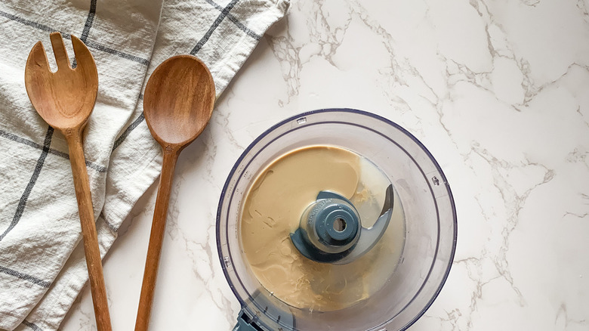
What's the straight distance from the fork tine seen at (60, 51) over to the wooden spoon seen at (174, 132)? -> 12.9 cm
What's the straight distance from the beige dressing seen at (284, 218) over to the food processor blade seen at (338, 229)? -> 6.1 cm
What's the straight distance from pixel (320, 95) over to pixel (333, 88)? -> 1.5 cm
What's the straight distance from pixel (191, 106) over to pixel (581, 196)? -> 39.4 cm
